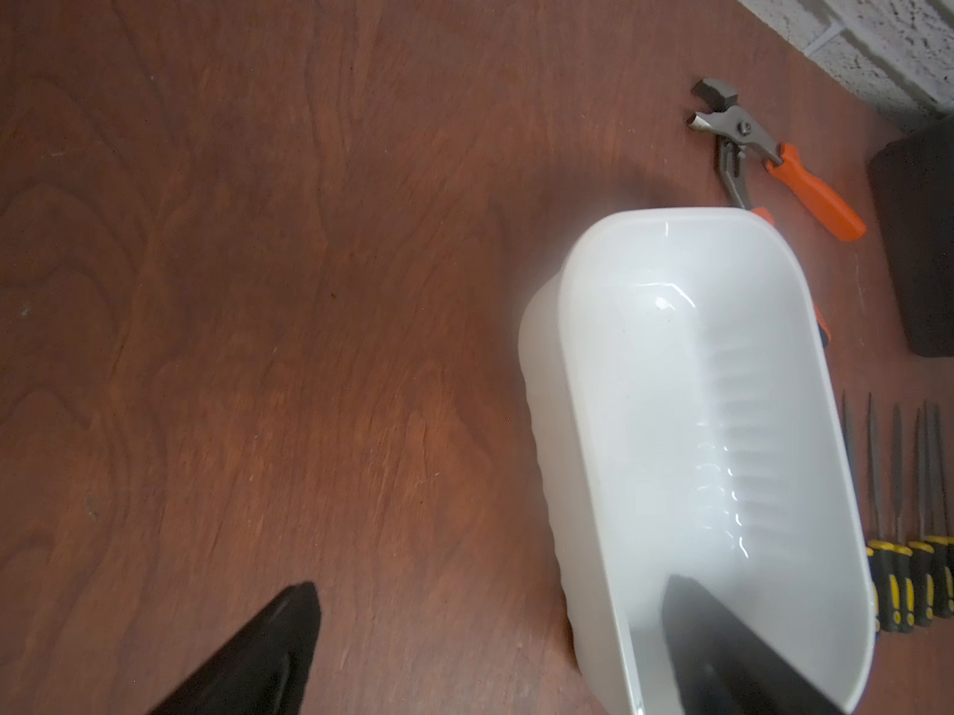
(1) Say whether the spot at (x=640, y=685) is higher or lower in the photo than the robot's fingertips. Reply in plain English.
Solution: In the photo, the spot at (x=640, y=685) appears lower than the robot's fingertips.
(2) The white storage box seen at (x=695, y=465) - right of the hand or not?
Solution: Yes
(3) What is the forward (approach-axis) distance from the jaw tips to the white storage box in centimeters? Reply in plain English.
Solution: Roughly 14.3 cm.
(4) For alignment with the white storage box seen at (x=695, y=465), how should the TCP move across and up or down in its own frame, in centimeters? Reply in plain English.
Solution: Shift 13.0 cm right and 8.9 cm down.
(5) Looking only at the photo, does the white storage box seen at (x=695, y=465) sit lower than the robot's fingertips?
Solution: No.
